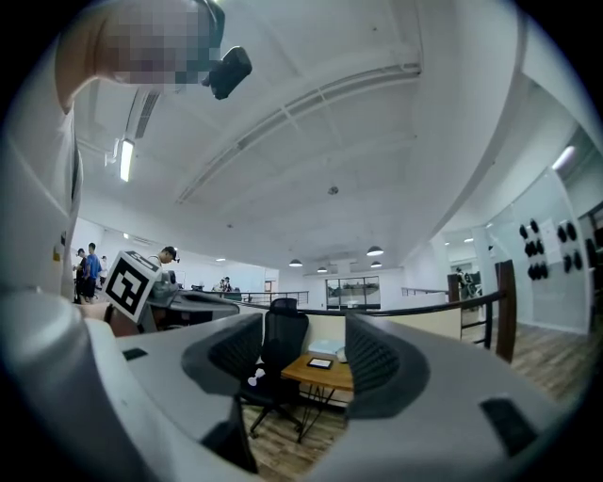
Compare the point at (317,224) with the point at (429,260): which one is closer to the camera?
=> point at (429,260)
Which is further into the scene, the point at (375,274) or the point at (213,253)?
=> point at (375,274)
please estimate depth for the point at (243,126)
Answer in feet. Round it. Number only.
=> 6
